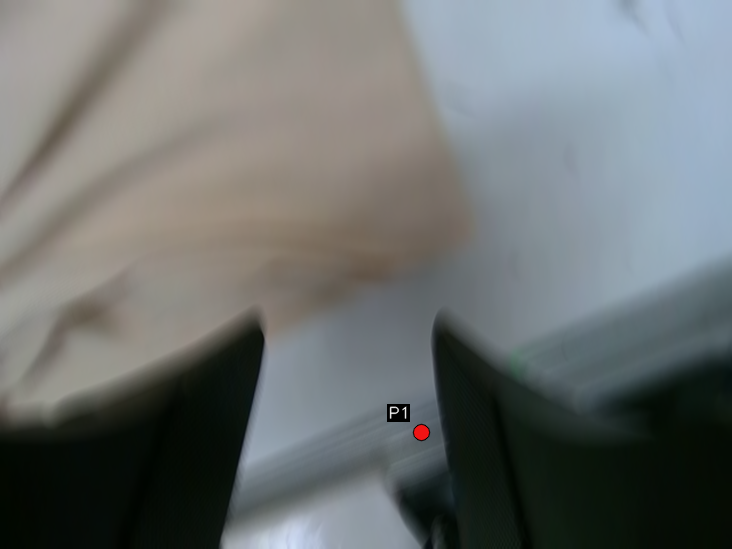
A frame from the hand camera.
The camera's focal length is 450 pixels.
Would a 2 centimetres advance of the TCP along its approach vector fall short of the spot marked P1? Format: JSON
{"answer": false}

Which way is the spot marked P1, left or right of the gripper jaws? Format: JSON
{"answer": "right"}

